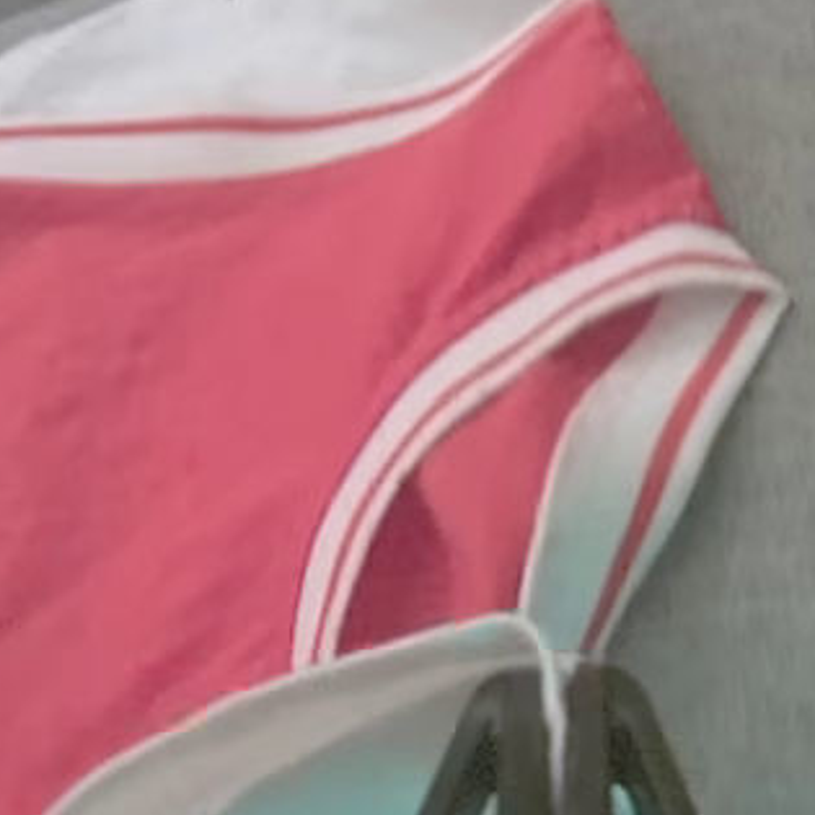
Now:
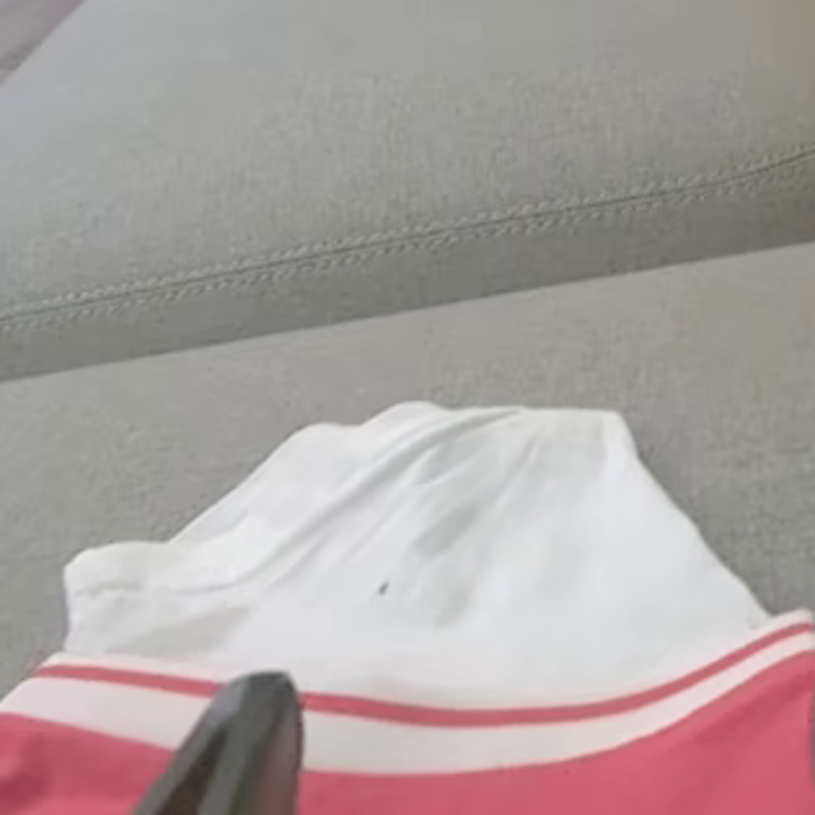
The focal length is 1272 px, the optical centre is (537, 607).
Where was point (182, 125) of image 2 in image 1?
out of view
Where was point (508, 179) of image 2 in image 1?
out of view
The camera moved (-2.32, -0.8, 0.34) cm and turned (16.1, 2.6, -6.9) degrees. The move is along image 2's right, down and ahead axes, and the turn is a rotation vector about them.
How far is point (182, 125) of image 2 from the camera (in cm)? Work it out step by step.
In image 1: out of view, so can't triangulate
Depth ≈ 62.7 cm
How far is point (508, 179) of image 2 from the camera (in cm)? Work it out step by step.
In image 1: out of view, so can't triangulate
Depth ≈ 55.0 cm
